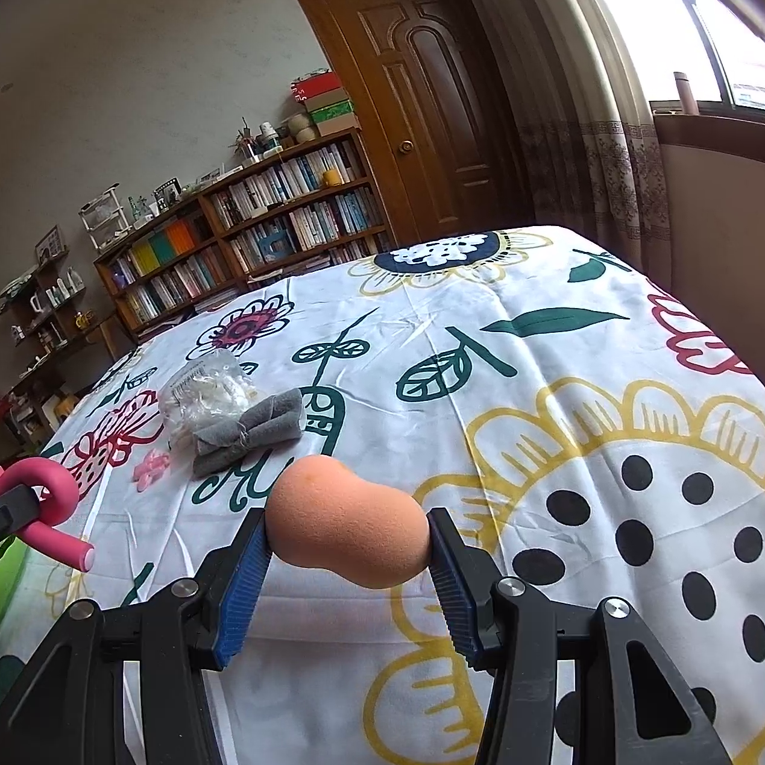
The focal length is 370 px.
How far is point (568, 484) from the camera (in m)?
0.141
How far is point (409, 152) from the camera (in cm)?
149.9
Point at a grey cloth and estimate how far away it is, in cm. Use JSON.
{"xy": [273, 420], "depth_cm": 22.4}
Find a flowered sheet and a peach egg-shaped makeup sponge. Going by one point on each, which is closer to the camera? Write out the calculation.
Flowered sheet: at (514, 379), depth: about 20.2 cm
Peach egg-shaped makeup sponge: at (349, 526), depth: about 10.3 cm
Comparison: 10.3 < 20.2
Closer: peach egg-shaped makeup sponge
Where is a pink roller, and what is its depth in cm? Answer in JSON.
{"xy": [35, 472], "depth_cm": 12.9}
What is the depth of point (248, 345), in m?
0.374
